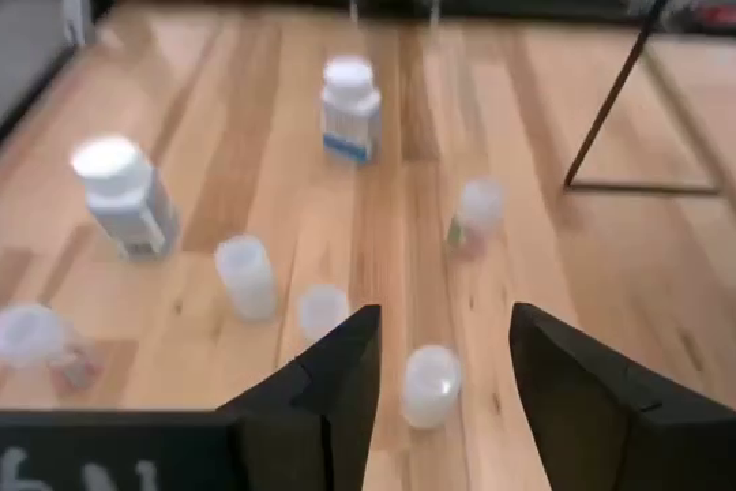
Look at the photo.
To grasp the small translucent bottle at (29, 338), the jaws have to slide left.
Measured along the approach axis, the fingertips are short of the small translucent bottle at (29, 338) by 10.8 cm.
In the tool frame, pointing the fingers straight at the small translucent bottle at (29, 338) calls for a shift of 21.6 cm to the left and 7.4 cm down.
